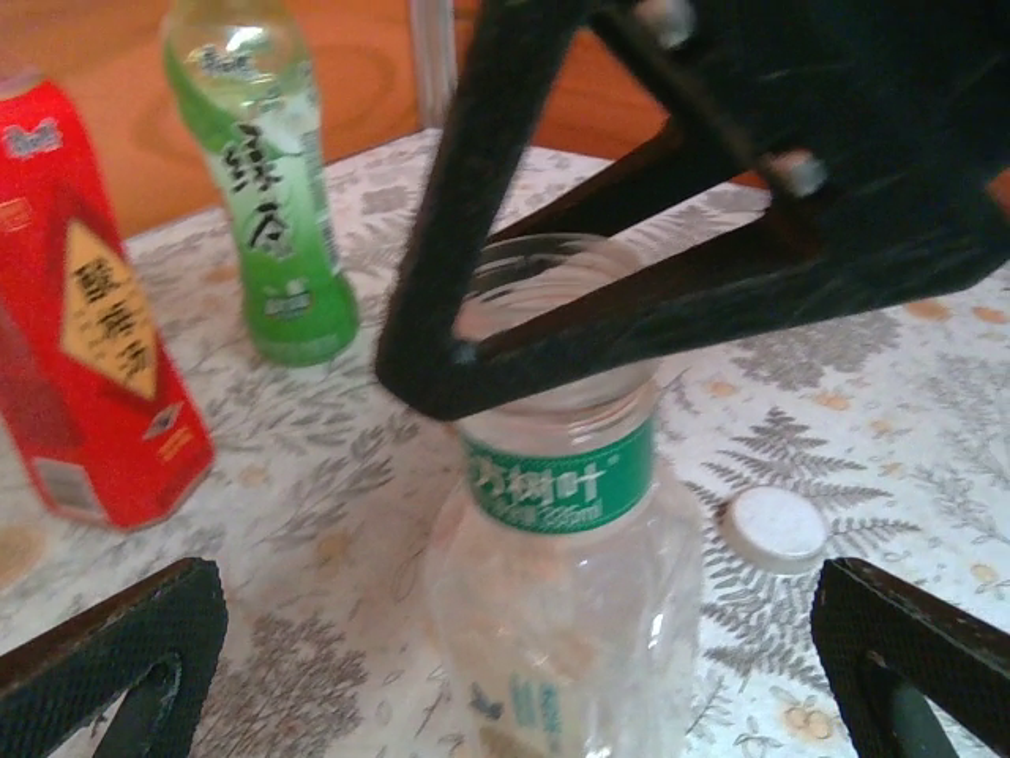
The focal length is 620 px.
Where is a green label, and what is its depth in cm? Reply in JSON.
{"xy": [570, 493], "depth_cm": 11.3}
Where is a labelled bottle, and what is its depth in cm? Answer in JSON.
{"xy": [562, 564], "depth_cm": 12.2}
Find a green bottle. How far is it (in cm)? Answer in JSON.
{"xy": [237, 54], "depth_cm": 26.6}
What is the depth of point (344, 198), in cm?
58.4
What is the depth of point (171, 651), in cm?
8.2
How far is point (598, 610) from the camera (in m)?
0.126
